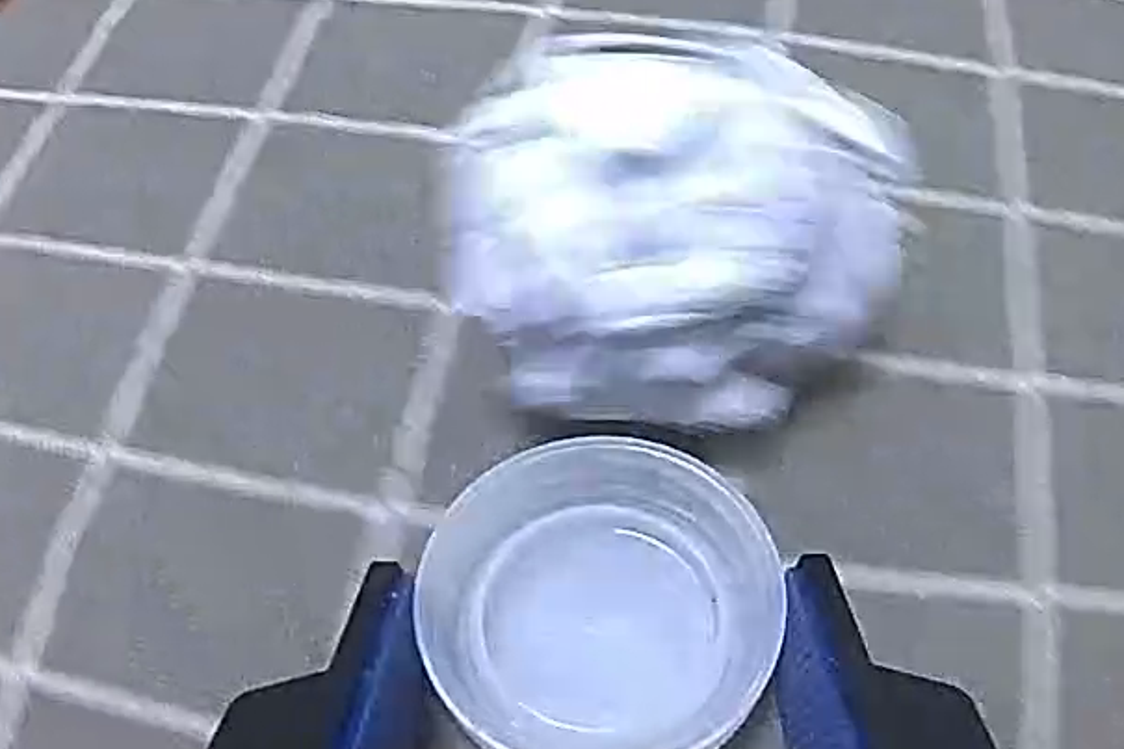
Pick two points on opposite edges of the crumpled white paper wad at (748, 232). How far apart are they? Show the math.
Real size ≈ 5.5 cm
Edge pixels: (450, 232), (909, 232)
Size in the image = 909 - 450 = 459 px
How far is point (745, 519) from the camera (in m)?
0.126
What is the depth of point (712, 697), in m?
0.119
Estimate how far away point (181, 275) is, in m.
0.160
